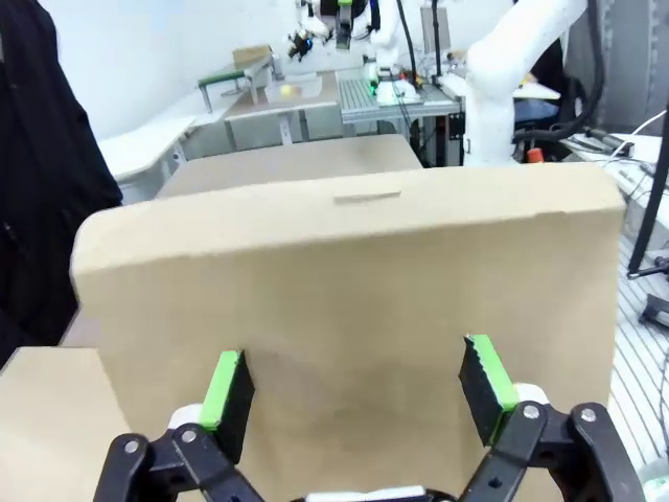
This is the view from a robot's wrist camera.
From where the picture was taken, the surface at 229,401 is about 4.3 inches away.
The photo places the surface at 617,421 at a depth of 15.6 inches.
Measured from the camera, the brown lid seen at 345,283 is 5.0 inches away.
Comparing the surface at 130,453 with the surface at 45,107, the nearer to the camera is the surface at 130,453.
The estimated depth of the surface at 358,149 from the camera is 34.3 inches.
The estimated depth of the surface at 364,256 from the camera is 4.9 inches.
